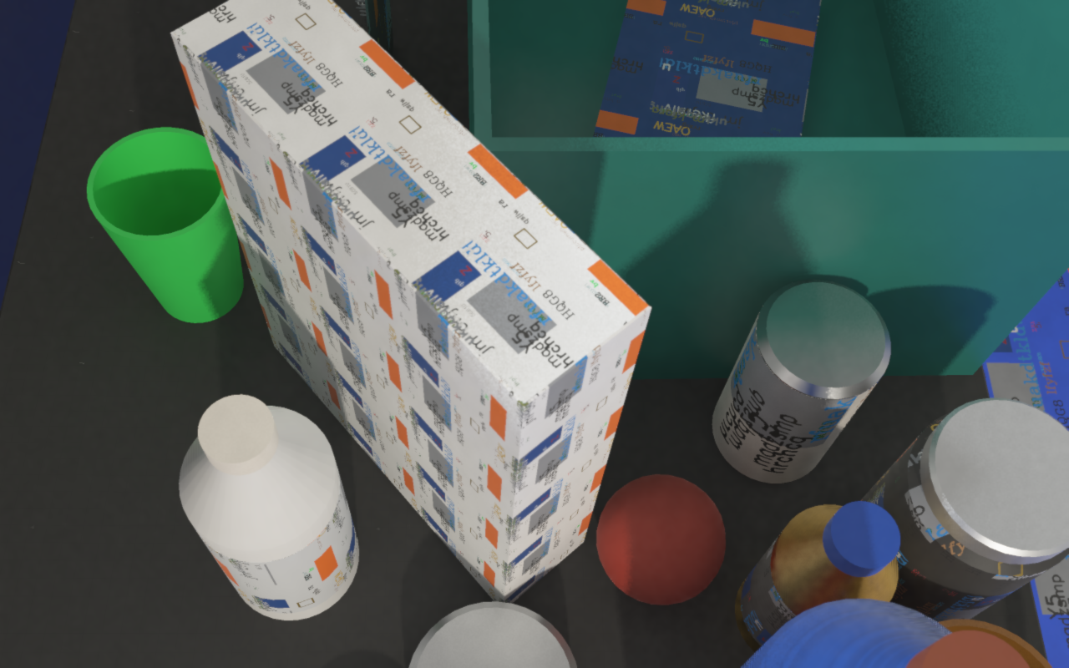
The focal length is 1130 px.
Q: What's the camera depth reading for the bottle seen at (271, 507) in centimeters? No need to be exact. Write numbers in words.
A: Forty-seven centimetres.
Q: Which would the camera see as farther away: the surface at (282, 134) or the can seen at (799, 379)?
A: The can seen at (799, 379).
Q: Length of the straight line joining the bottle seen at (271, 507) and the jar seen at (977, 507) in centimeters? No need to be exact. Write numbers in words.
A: Thirty centimetres.
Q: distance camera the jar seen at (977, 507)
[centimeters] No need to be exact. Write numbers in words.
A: Forty-eight centimetres.
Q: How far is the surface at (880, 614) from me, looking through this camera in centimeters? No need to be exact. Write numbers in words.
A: Thirty-five centimetres.
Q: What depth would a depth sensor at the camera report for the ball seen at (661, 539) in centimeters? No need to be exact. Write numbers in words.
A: Fifty-five centimetres.
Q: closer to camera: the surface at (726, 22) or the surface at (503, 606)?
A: The surface at (503, 606).
